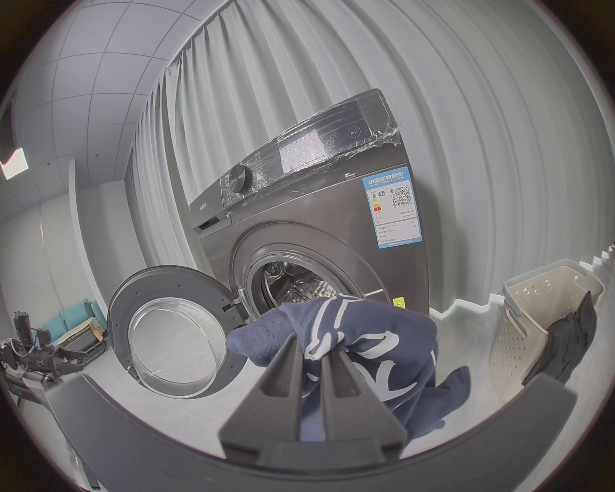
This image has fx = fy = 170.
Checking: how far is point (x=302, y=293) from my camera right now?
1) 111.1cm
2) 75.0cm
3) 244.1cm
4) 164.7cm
2
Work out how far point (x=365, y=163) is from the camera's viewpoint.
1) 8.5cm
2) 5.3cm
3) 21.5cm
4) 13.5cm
3
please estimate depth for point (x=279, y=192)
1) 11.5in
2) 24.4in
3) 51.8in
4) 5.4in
1
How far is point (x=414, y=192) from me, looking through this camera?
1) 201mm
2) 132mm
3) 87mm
1
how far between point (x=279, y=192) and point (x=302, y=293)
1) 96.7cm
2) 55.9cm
2
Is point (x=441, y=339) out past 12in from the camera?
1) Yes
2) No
1
